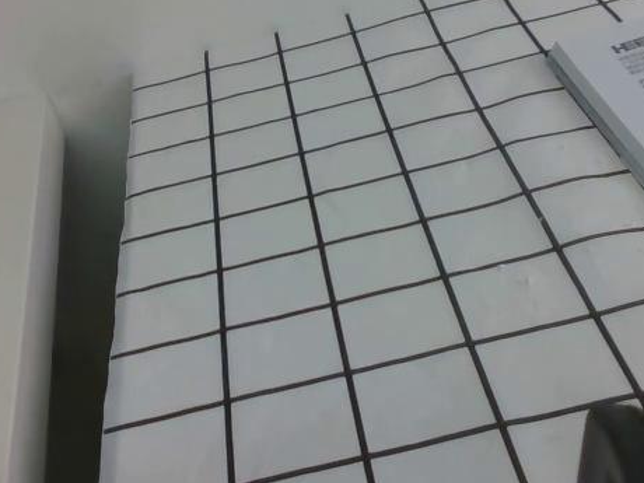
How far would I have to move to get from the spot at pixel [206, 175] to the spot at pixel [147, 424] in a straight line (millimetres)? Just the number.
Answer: 170
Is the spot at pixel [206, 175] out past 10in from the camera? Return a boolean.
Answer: True
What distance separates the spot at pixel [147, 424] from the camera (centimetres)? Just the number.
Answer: 35.1
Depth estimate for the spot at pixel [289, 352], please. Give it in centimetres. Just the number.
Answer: 36.4
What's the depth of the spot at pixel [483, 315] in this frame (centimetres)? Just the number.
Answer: 35.5
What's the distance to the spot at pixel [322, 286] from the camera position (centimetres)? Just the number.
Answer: 39.0
